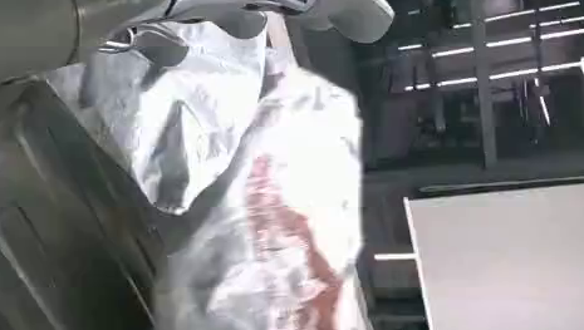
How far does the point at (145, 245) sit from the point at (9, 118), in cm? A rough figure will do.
It's about 13 cm.

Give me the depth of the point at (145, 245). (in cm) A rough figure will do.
Roughly 34 cm.

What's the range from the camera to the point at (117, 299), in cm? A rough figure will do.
30 cm from the camera.

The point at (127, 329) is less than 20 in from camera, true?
Yes.

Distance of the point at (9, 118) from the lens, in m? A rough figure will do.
0.24 m, roughly.

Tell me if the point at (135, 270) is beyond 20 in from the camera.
No.

